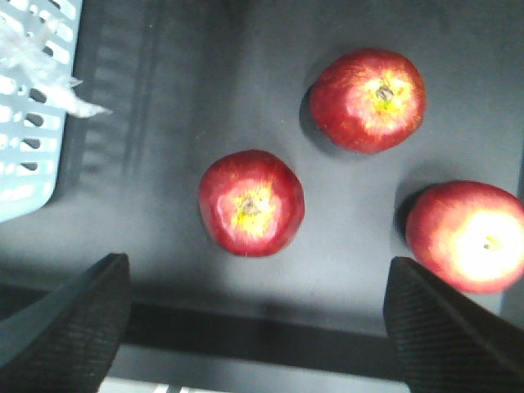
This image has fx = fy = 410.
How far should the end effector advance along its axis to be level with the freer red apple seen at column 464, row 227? Around 130 mm to go.
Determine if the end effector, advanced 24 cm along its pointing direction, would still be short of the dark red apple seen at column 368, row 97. No.
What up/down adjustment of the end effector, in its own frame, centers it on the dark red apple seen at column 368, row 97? The gripper's vertical error to the dark red apple seen at column 368, row 97, expressed in its own frame, is 30 mm up.
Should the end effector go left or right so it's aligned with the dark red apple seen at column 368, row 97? From what I can see, right.
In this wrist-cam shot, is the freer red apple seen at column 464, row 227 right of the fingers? Yes.
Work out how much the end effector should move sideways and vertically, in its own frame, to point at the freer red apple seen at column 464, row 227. Go 127 mm to the right and 48 mm down.
